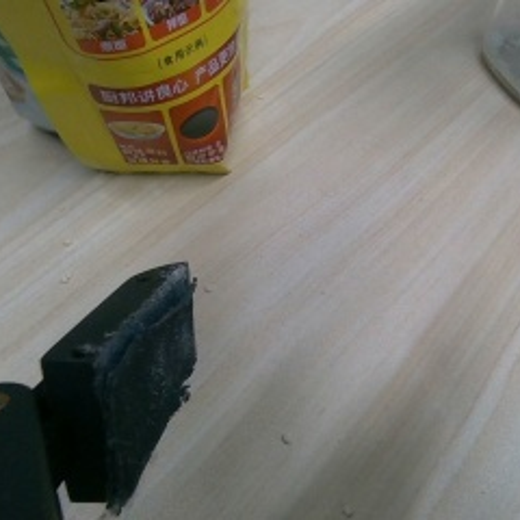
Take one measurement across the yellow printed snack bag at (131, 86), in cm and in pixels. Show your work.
Real span ≈ 6.6 cm
Endpoints: (7, 86), (241, 86)
Apparent span = 241 - 7 = 234 px
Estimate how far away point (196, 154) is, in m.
0.147
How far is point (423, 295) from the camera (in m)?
0.149
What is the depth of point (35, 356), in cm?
12.7
